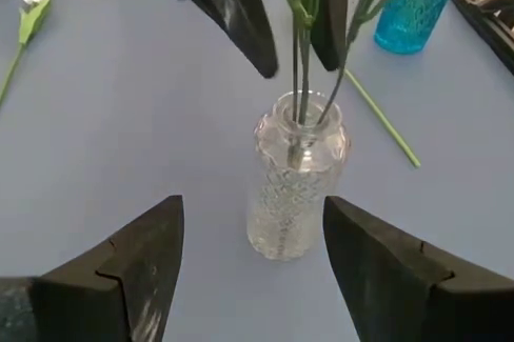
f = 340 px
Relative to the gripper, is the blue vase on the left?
No.
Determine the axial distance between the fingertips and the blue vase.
326 mm.
